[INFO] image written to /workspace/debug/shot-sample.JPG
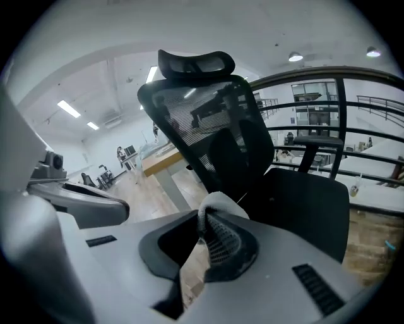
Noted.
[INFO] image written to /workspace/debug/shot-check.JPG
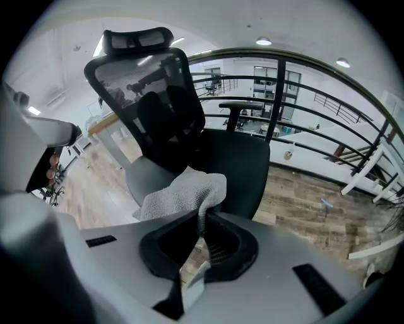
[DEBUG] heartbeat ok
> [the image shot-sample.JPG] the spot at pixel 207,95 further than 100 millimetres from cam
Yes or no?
Yes.
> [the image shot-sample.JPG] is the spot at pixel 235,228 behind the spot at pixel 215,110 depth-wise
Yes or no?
No.
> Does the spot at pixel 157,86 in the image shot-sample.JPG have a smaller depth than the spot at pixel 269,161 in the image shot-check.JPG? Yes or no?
Yes.
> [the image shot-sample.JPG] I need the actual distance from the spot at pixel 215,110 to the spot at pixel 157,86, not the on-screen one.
About 212 millimetres.
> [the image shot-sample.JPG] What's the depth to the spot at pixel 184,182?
About 1622 millimetres.
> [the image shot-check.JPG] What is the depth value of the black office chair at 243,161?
About 417 millimetres.
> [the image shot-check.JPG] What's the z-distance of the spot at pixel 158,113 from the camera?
About 369 millimetres.
